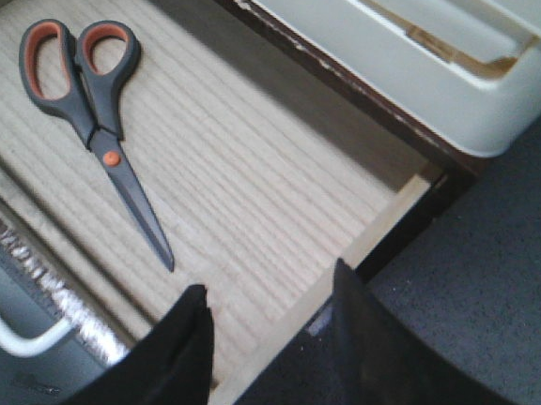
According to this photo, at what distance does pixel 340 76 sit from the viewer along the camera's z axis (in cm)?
22.7

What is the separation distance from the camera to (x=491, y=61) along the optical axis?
17.6 centimetres

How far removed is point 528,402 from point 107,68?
39.8cm

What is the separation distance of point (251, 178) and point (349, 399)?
0.20 metres

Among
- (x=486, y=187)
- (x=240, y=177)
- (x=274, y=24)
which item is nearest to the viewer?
(x=274, y=24)

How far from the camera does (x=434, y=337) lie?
0.38m

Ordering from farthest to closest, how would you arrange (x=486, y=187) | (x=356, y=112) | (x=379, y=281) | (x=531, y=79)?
(x=486, y=187) > (x=379, y=281) > (x=356, y=112) > (x=531, y=79)

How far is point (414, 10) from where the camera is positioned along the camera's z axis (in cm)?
17.7

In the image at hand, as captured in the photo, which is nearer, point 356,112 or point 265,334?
point 265,334

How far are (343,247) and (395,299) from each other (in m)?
0.14

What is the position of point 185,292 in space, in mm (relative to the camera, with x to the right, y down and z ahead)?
(-20, 21, 107)

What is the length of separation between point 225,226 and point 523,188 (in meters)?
0.32

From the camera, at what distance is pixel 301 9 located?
219 mm

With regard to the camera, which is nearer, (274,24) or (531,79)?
(531,79)

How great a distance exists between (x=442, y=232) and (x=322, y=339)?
15.0 cm

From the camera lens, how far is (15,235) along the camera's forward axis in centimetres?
19.5

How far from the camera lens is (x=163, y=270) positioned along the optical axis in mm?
259

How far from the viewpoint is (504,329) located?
0.39 m

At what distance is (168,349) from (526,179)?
0.46 m

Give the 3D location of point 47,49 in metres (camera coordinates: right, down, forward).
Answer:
(-0.152, -0.104, 0.313)

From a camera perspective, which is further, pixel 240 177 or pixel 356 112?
pixel 356 112

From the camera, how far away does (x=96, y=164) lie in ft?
0.93

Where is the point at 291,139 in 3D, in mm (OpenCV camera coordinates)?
(14, -42, 305)
